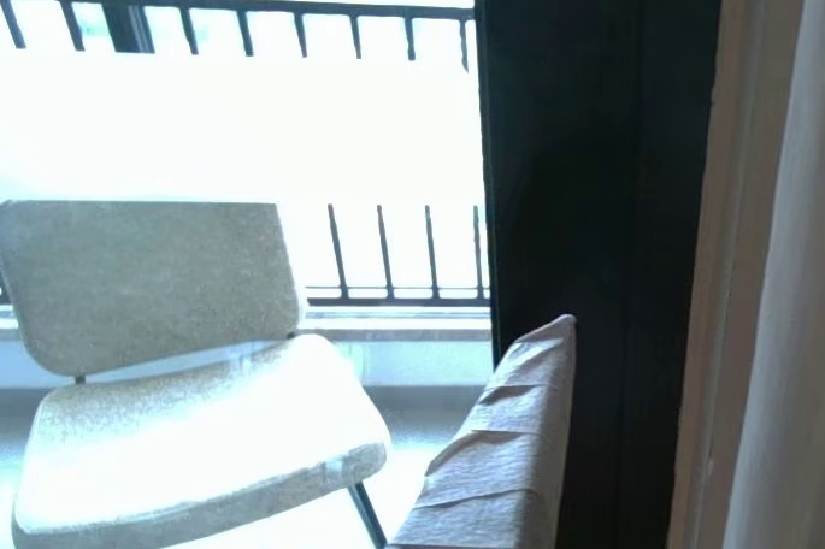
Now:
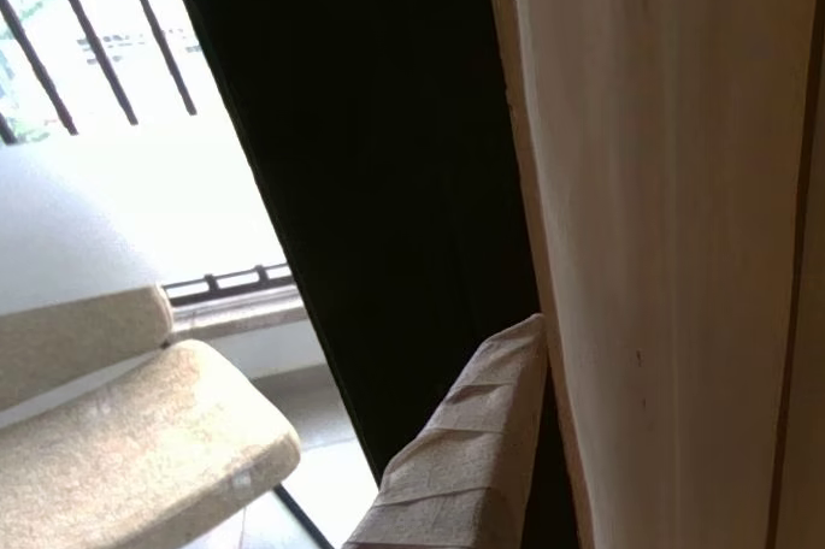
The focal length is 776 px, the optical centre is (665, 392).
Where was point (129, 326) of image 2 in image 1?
[266, 312]
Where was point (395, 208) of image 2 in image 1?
[582, 184]
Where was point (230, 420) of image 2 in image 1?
[336, 412]
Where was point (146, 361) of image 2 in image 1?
[272, 346]
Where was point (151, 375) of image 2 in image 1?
[274, 358]
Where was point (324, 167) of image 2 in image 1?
[533, 135]
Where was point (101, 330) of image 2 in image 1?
[243, 309]
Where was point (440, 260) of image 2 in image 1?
[607, 240]
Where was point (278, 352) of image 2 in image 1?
[388, 366]
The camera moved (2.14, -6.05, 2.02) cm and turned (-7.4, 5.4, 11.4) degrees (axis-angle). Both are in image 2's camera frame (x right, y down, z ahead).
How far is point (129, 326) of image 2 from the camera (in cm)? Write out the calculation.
Same point in image 1: (266, 312)
Lens distortion: too large to triangulate
Depth ≈ 154.6 cm
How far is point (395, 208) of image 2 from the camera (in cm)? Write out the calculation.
Same point in image 1: (582, 184)
Lens distortion: small
With the camera's turn undone = (582, 184) rotated by (7.4, -5.4, -11.4) degrees = (450, 98)
Parallax in y = 98 − 208 = -110 px
Pixels from centre = 98 − 392 = -294 px
Depth = (focal length × move down − pixels from centre × move ahead) ÷ parallax = (776 × (-6.05) − (-294) × 2.02) ÷ (-110) = (-4694.8 − (-593.88)) ÷ (-110) = -4100.92 ÷ (-110) = 37.3 cm
